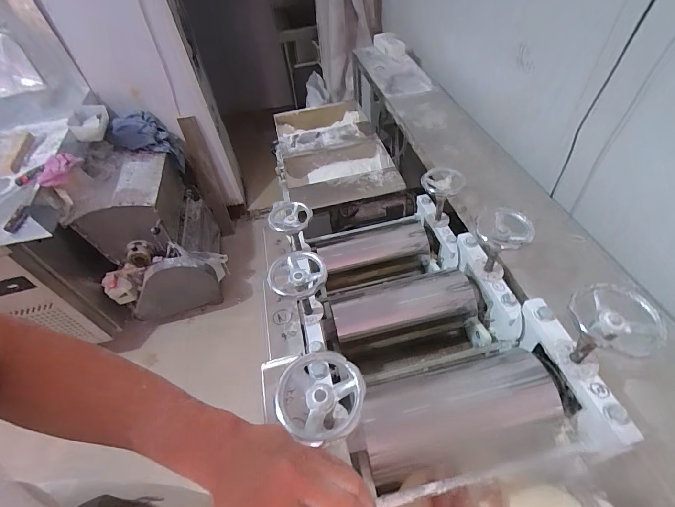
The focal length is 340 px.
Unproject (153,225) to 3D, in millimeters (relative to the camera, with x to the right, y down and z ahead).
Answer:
(-724, -110, 1351)

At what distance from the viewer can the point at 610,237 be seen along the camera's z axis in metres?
0.639

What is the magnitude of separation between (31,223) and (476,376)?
1275mm

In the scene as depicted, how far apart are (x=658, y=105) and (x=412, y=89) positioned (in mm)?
641

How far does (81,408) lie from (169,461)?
3.80 inches

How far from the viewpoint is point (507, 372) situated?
0.412 m

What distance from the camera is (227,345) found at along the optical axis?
165.9 cm

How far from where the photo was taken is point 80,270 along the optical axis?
4.624ft

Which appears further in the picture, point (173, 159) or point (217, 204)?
point (217, 204)

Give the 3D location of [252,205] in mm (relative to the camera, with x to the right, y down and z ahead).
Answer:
(-548, -309, 2205)

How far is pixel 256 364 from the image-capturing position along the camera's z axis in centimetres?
158.2

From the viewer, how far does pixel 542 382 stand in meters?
0.403

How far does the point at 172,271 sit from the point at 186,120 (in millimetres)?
721

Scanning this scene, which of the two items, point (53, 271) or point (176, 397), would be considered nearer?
point (176, 397)

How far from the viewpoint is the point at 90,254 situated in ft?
4.656

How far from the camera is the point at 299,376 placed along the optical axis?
310 mm

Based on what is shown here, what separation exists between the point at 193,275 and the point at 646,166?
1.550m

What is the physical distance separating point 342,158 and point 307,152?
0.112 metres

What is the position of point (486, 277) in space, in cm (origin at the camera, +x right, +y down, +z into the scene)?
(23.2, 3.7, 53.4)

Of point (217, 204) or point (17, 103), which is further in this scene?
point (217, 204)

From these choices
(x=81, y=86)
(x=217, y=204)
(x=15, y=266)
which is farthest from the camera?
(x=217, y=204)

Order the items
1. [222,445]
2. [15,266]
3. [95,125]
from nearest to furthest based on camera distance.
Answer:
1. [222,445]
2. [15,266]
3. [95,125]

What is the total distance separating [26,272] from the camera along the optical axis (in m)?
1.164
